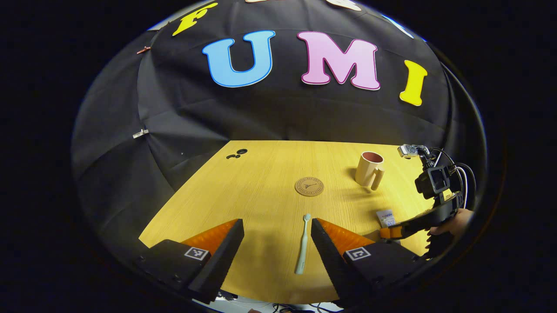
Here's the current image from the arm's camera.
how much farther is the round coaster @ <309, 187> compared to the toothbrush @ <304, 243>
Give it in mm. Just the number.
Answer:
165
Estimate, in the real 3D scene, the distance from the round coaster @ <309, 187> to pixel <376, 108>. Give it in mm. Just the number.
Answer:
534
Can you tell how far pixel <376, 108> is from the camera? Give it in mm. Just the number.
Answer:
499
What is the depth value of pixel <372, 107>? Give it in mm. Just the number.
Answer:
502
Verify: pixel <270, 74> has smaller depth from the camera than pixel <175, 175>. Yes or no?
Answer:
Yes
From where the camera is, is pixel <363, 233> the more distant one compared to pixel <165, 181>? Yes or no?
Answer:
No
